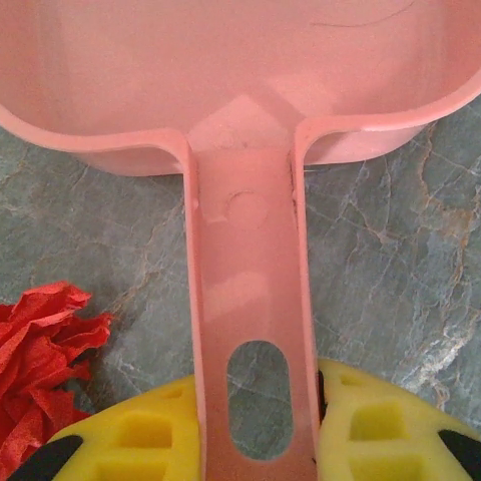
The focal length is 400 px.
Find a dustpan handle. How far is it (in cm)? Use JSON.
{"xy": [245, 194], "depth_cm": 9.3}
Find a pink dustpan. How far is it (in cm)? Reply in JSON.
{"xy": [224, 94], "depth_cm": 12.2}
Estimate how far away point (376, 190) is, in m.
0.12
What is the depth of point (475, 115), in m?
0.12
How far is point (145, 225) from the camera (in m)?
0.12
